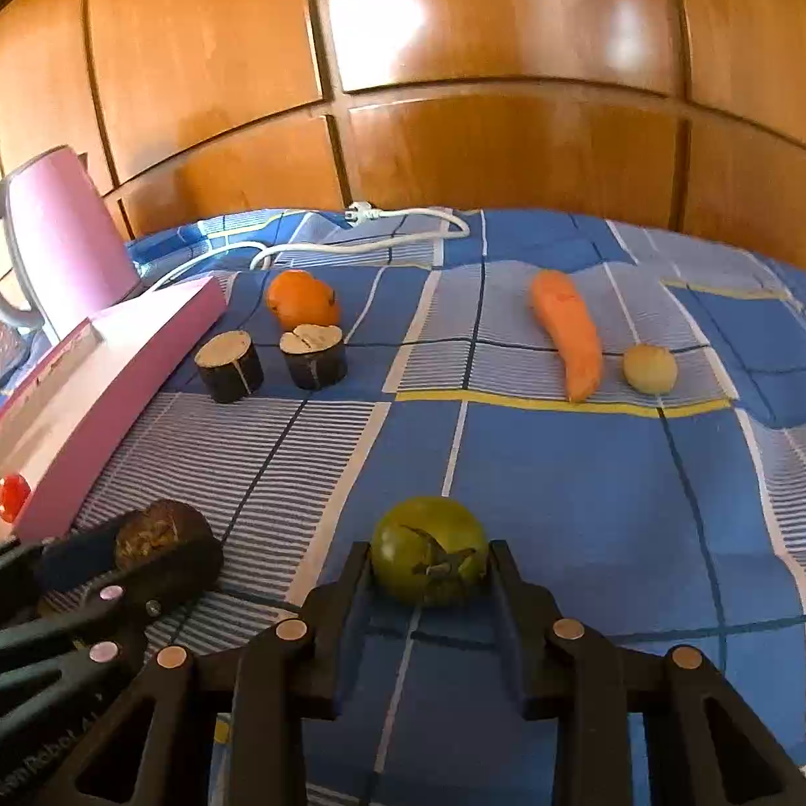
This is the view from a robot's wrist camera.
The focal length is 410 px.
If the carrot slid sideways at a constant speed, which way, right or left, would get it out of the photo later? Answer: left
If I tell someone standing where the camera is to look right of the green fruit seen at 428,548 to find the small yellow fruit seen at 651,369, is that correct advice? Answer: yes
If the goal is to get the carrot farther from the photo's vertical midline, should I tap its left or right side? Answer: left
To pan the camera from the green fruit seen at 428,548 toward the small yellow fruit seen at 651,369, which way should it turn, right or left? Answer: right
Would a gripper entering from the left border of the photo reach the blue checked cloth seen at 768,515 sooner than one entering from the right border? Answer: no
